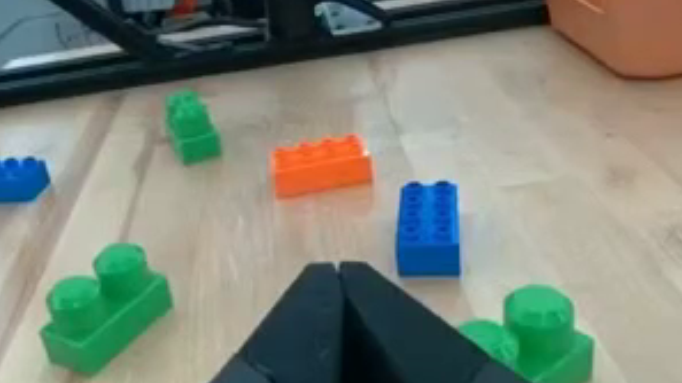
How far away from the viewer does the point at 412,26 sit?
72.5 centimetres

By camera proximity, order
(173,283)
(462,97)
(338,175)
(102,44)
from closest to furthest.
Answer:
1. (173,283)
2. (338,175)
3. (462,97)
4. (102,44)

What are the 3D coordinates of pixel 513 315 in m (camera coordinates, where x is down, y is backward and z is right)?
(0.048, -0.302, 0.066)

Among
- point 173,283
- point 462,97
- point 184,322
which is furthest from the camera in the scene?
point 462,97

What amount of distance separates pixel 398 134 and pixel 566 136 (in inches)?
4.47

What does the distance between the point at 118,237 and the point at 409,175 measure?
0.626 ft

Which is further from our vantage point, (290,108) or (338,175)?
(290,108)

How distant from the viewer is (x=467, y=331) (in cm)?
29.8

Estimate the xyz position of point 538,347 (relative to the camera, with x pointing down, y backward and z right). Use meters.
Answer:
(0.060, -0.296, 0.075)

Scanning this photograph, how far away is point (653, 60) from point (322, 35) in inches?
11.81

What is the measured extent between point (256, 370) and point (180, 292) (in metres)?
0.339

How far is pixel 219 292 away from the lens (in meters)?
0.395

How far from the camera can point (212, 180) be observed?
515 mm

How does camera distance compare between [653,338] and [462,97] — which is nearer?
[653,338]

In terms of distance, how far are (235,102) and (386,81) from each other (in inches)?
5.27

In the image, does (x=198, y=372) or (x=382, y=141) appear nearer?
(x=198, y=372)

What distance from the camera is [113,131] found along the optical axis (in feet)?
2.030

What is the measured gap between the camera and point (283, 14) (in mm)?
714

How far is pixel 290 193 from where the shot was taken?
48.0 centimetres

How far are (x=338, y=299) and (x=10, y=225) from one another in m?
0.455

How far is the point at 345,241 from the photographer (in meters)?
0.428

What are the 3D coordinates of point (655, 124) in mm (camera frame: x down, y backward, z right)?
(-45, -515, 206)

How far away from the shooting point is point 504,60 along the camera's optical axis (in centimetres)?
66.0
